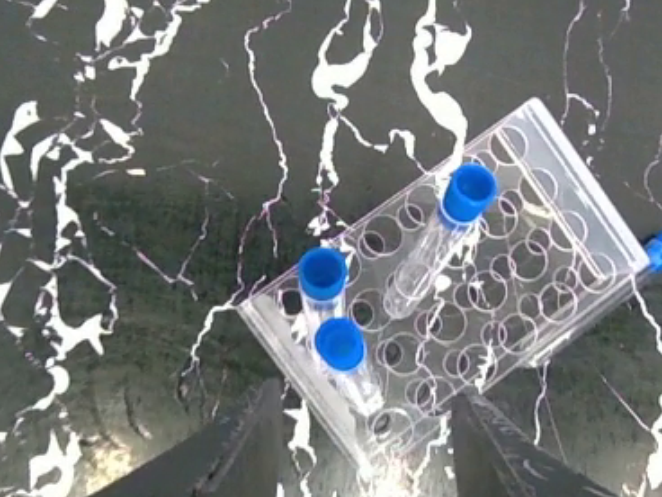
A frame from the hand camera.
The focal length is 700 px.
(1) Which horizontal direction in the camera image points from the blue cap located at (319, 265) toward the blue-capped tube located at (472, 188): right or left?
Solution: Right
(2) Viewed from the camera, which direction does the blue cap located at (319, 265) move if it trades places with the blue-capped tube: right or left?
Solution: Right
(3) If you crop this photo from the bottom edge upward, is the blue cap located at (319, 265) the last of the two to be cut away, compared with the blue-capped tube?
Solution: No
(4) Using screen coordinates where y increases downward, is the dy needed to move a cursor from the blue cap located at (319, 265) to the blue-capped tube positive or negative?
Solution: Negative
